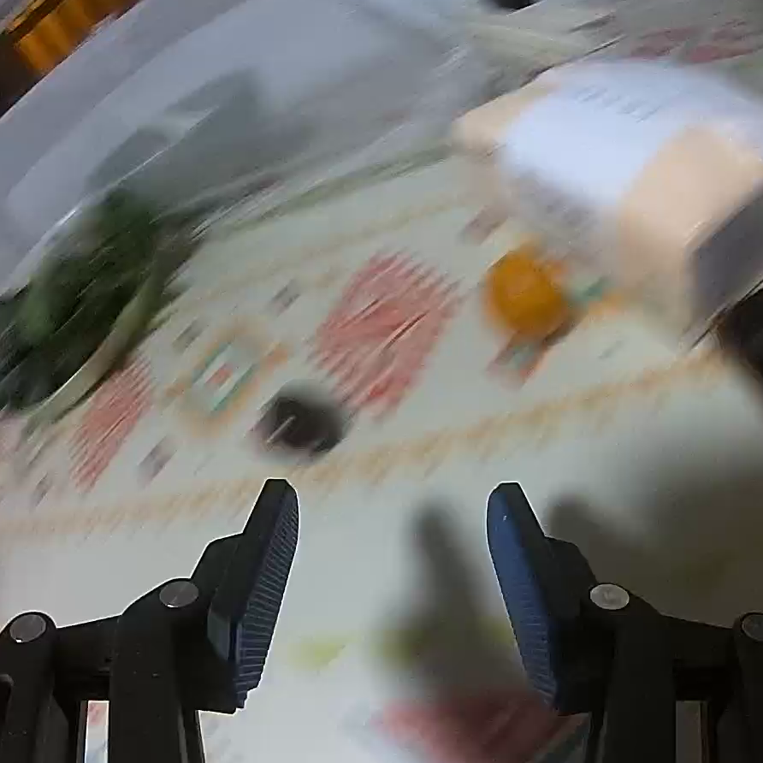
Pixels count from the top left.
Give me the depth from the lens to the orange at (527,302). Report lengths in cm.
18.1
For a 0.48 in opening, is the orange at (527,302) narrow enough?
Nope.
